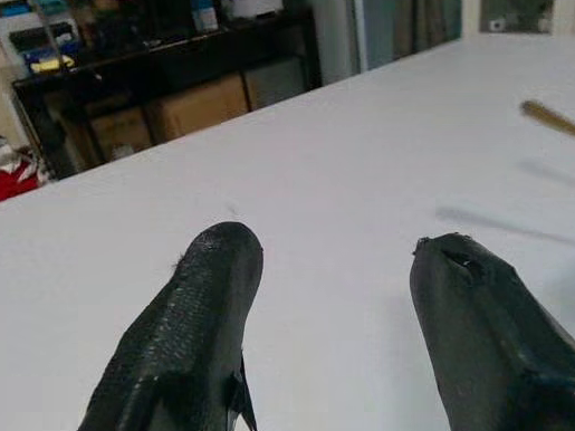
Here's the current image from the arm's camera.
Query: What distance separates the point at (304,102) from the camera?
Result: 31.6 inches
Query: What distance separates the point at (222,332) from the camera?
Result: 2.7 inches
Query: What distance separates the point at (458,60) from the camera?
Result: 34.4 inches
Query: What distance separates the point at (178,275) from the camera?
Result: 3.1 inches
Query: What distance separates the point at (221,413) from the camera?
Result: 2.8 inches
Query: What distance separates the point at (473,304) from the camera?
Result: 2.8 inches
